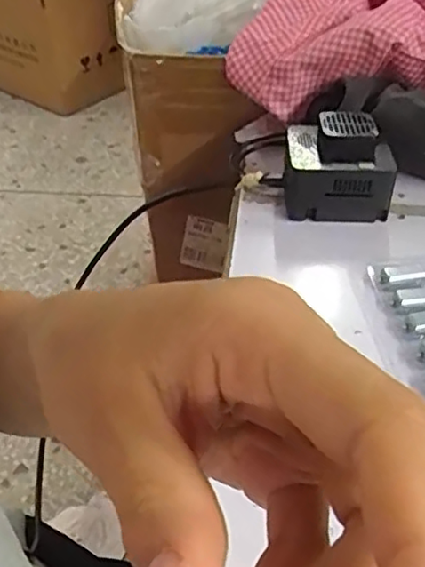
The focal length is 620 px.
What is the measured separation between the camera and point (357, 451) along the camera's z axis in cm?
8.9

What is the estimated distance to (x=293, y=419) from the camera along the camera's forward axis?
0.106m

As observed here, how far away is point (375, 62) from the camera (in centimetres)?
51.4

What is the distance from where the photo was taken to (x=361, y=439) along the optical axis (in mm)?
88

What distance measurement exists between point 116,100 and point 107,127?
16.3 cm

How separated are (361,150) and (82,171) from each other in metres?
1.589

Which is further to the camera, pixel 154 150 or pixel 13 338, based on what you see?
pixel 154 150

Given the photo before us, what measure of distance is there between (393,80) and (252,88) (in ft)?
0.398

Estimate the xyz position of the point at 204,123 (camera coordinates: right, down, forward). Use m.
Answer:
(-0.006, -0.147, 0.588)

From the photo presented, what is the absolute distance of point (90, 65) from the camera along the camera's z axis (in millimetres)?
2350

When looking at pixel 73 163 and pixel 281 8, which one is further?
pixel 73 163

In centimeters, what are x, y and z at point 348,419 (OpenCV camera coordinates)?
(2.1, 2.1, 9.2)

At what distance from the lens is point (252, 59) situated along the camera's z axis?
0.554m

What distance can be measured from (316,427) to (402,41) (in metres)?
0.476

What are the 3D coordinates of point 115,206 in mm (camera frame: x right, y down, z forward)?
(-286, -225, 1878)

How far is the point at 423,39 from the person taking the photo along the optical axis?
19.91 inches

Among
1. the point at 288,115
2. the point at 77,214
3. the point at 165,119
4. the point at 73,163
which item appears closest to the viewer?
the point at 288,115

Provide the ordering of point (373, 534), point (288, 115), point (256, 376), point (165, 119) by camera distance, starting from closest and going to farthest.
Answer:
point (373, 534) → point (256, 376) → point (288, 115) → point (165, 119)

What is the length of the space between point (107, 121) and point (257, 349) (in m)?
2.185

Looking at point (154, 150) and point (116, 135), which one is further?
point (116, 135)

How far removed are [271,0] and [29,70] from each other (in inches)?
69.90

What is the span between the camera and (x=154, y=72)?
59.2cm

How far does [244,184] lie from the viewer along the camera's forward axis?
0.474 metres
